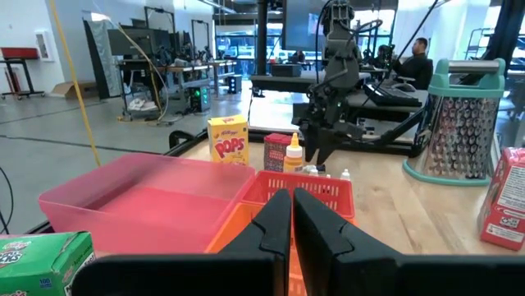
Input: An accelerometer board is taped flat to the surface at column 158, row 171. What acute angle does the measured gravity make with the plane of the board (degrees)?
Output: 4
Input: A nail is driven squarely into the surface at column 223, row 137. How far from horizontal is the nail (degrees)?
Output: 0
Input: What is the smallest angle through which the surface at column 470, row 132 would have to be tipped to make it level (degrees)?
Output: 85
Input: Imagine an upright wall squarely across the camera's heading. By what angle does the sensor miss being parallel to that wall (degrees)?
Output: 19
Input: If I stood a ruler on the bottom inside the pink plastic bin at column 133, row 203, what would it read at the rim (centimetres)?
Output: 6.1
